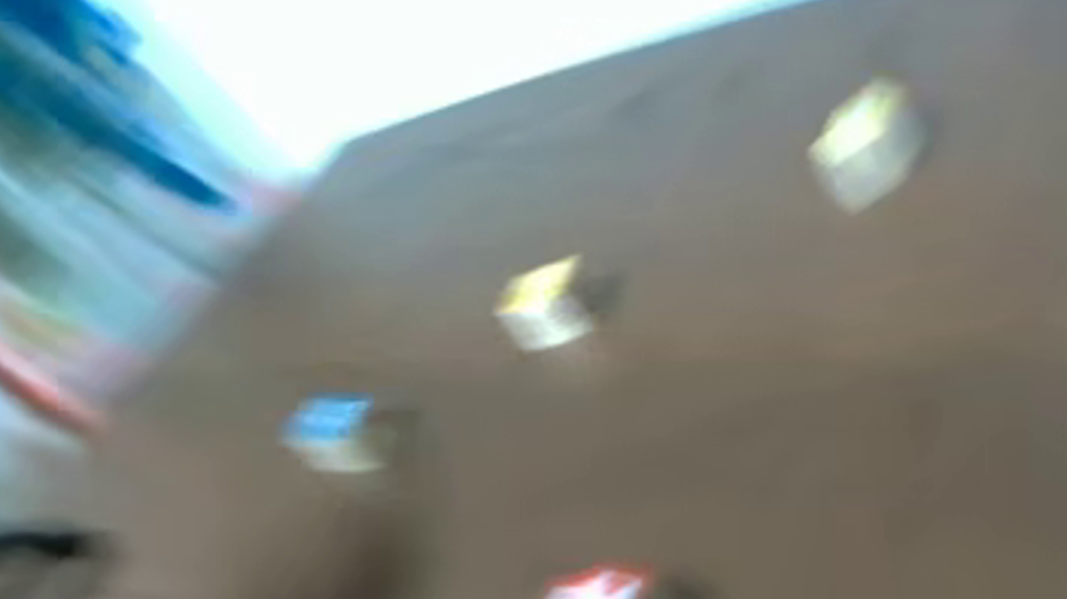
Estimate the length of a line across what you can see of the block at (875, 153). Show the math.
True size ≈ 4.4 cm
Endpoints: (841, 108), (898, 183)
Size in pixels = √((898 − 841)² + (183 − 108)²) = 94 px
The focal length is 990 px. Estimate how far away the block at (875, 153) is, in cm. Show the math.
Depth = focal length × true size ÷ size in pixels = 990 × 4.4 ÷ 94 = 46.3 cm
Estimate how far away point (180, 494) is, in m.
0.661
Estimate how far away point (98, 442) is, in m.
0.836
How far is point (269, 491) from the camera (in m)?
0.593
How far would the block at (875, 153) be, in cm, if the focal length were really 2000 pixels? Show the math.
Depth = focal length × true size ÷ size in pixels = 2000 × 4.4 ÷ 94 = 93.6 cm
